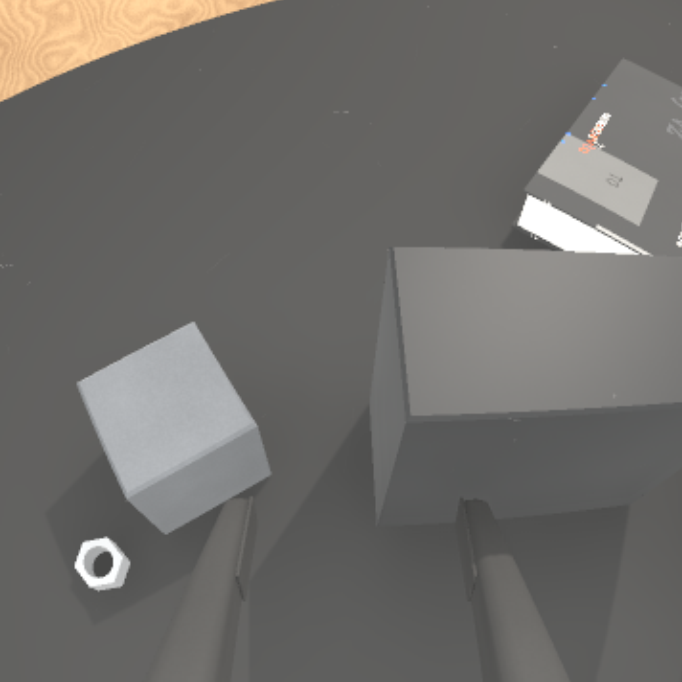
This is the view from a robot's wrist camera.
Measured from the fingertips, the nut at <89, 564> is 80 mm away.
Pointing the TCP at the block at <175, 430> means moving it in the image up.
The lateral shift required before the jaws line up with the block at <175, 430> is 42 mm left.
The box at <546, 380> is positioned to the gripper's right.
